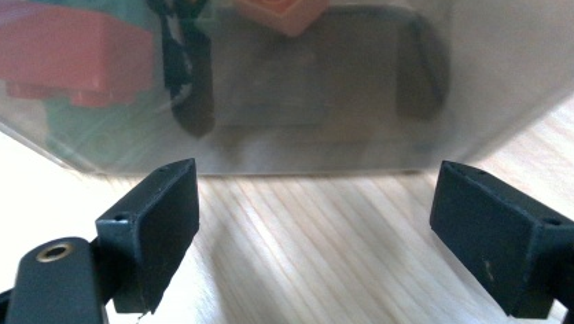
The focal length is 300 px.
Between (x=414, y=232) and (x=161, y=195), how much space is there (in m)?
0.092

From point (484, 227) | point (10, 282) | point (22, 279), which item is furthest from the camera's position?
point (10, 282)

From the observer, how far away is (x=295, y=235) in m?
0.113

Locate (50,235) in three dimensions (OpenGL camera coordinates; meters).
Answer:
(-0.092, -0.029, -0.114)

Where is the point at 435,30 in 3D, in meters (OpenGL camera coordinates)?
(0.032, 0.028, -0.064)

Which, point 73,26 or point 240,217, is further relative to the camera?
point 240,217

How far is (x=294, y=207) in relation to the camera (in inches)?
4.70

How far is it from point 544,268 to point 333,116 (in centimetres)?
6.1

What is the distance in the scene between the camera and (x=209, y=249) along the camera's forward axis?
0.111 meters

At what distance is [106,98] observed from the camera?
0.081 metres

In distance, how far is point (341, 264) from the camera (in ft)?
0.353

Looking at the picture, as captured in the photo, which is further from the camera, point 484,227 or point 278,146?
point 278,146

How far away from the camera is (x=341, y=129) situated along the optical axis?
98 millimetres

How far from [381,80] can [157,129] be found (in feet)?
0.227

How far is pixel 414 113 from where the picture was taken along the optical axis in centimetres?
9.2

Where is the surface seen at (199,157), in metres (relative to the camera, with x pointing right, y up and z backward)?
(-0.028, 0.002, -0.096)

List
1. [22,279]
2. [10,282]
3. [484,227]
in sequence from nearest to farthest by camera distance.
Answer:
[22,279] < [484,227] < [10,282]

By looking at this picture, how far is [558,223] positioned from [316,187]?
7.7 centimetres

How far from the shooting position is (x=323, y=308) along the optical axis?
0.329ft

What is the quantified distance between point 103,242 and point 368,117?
0.077 meters

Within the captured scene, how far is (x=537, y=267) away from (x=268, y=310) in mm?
75

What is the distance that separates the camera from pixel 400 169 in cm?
12.6

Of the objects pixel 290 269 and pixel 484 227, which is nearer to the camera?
pixel 484 227
